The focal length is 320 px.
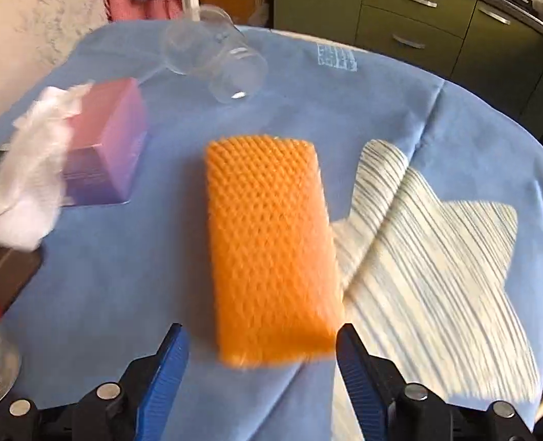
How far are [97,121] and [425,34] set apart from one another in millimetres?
1416

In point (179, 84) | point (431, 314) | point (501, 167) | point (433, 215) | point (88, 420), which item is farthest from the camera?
point (179, 84)

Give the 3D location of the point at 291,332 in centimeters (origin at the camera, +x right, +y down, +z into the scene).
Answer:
(0.8, 4.7, 12.6)

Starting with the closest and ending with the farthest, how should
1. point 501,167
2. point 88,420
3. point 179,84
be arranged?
point 88,420, point 501,167, point 179,84

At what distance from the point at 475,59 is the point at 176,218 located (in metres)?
1.470

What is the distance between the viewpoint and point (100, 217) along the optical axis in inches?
7.34

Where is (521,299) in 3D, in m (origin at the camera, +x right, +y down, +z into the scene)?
(0.169, 0.047, 0.158)

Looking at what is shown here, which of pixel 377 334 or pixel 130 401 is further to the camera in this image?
pixel 377 334

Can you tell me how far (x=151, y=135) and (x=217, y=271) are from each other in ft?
0.481

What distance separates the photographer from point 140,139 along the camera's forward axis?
0.705 feet

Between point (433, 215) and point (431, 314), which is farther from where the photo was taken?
point (433, 215)

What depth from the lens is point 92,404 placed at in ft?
0.196

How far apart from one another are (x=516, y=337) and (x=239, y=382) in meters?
0.171

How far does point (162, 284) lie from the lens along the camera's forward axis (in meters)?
0.161

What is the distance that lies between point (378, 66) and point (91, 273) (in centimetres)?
29.7

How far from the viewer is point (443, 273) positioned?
0.552 feet

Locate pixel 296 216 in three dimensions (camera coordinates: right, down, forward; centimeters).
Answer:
(1.2, -0.2, 15.9)

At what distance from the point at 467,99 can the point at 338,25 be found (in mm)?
1251

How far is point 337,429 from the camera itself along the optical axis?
0.120 meters

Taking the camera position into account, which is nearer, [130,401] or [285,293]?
[130,401]

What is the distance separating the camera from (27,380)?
121mm

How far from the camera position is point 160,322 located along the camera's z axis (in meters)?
0.148

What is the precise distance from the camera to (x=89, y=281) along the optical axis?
160 mm
